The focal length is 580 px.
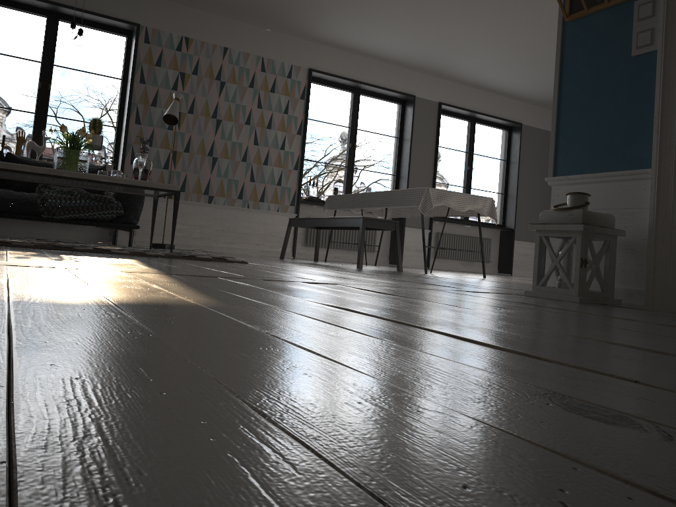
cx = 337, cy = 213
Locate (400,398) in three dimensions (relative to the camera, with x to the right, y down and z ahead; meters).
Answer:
(0.05, 0.16, 0.49)

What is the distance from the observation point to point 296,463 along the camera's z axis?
326mm

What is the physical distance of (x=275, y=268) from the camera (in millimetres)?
3390

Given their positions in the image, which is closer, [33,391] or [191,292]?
[33,391]

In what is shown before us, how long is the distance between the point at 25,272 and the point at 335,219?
4124 millimetres

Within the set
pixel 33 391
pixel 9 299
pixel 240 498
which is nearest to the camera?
pixel 240 498

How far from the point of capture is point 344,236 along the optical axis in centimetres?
853

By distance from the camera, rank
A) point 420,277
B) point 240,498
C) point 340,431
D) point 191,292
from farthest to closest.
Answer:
point 420,277, point 191,292, point 340,431, point 240,498

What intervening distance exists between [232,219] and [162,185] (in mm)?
3342

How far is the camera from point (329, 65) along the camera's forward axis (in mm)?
8252

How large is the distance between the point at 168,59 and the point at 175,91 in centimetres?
39

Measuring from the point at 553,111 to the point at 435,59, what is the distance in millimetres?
5619

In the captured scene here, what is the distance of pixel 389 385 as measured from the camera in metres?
0.54

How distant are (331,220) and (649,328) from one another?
4229 millimetres

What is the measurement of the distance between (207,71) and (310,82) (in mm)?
1441

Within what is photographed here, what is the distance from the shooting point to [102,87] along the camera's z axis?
1410 inches

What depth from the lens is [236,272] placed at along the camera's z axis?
246cm

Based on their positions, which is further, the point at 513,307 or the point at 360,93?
the point at 360,93

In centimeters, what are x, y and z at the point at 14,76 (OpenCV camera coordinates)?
(-1856, -783, 3347)

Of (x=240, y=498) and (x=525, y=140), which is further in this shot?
(x=525, y=140)

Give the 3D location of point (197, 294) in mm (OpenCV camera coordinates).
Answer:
(-312, 181, 1301)

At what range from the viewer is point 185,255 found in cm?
375

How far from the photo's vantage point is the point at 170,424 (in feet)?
1.23
